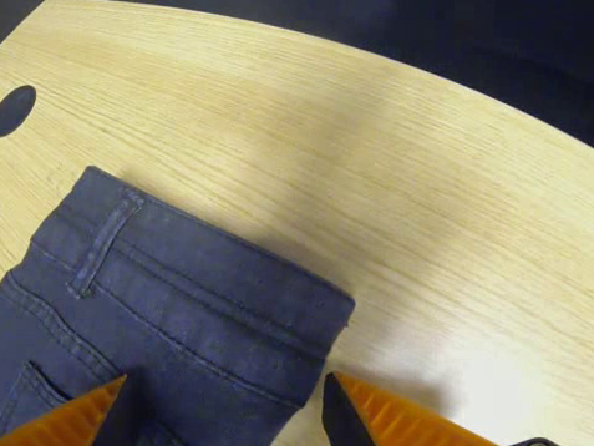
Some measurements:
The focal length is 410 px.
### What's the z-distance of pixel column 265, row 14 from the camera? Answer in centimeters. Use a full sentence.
Pixel column 265, row 14 has a depth from the camera of 26.3 cm.

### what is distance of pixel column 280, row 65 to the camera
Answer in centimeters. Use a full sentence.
Pixel column 280, row 65 appears at a camera distance of 22.2 cm.

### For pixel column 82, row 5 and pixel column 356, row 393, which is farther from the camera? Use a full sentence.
Looking at pixel column 82, row 5 and pixel column 356, row 393, the one further back is pixel column 82, row 5.

